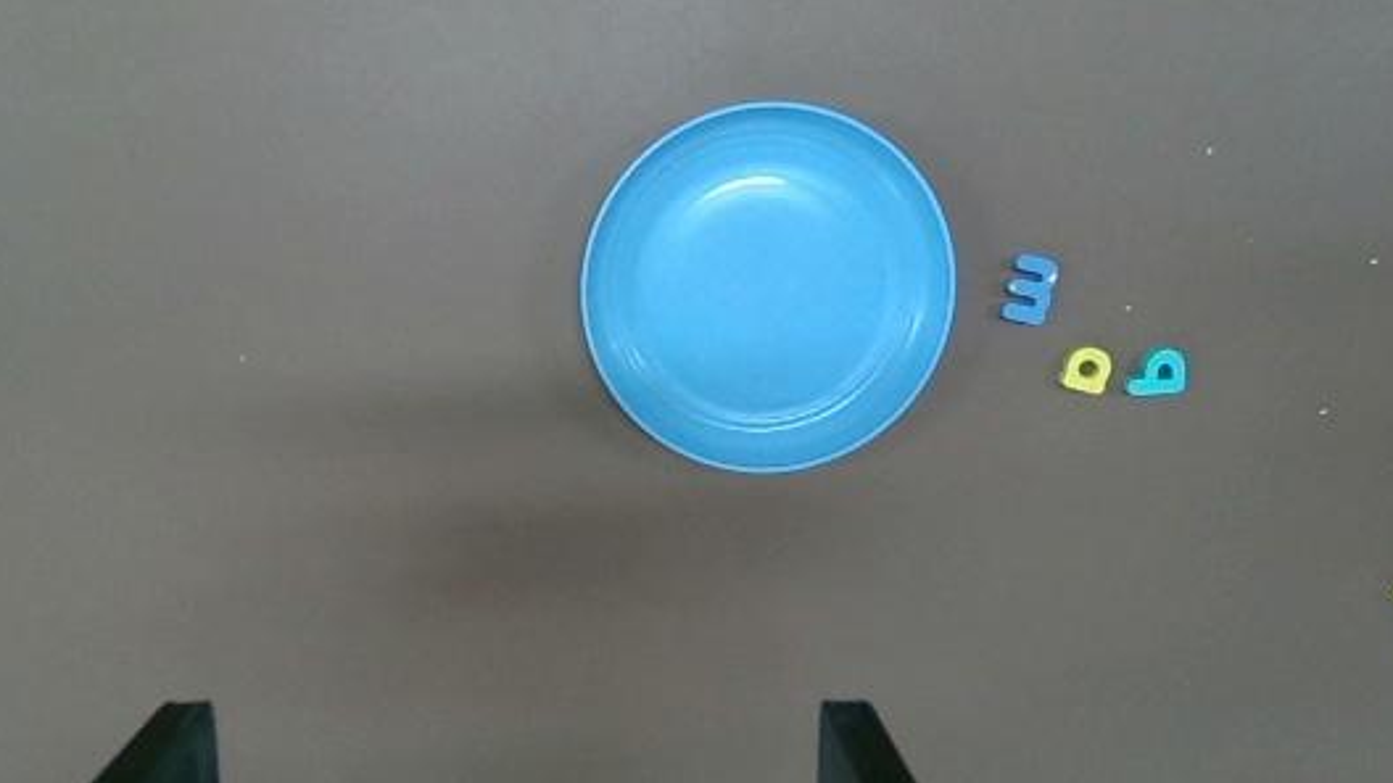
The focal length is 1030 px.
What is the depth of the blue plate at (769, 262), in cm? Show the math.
Real size ~ 19.6 cm
Edge pixels: (581, 287), (953, 287)
Apparent size = 953 - 581 = 372 px
Depth = focal length * real size / apparent size = 1030 * 19.6 / 372 = 54.3 cm
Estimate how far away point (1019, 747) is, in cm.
60.8
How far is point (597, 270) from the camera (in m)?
0.542
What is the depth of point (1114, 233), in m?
0.555
